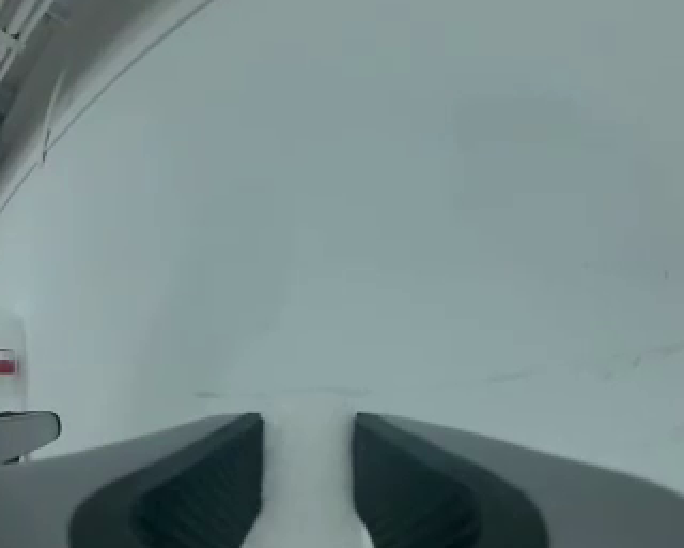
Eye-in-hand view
(1) Find the distance between the spot at (479, 384) and the camera. Report lengths in millimetres.
Solution: Roughly 355 mm
(2) delta depth the spot at (172, 221) vs the spot at (467, 103) in millimetres?
Solution: Roughly 203 mm
(3) please estimate depth for the spot at (154, 163)
Report lengths in millimetres.
Solution: Roughly 671 mm
(4) Let me know the depth of the spot at (353, 7). Report lengths in millimetres.
Solution: Roughly 507 mm
(5) Can you tell how far the spot at (234, 253) is from the camera in millimetres?
Solution: Roughly 525 mm
(6) I want to know how far the spot at (479, 384) is from the spot at (467, 103). Report lengths in millimetres.
Solution: Roughly 364 mm
(7) distance camera the spot at (272, 144)
Report lengths in millimetres.
Solution: Roughly 528 mm
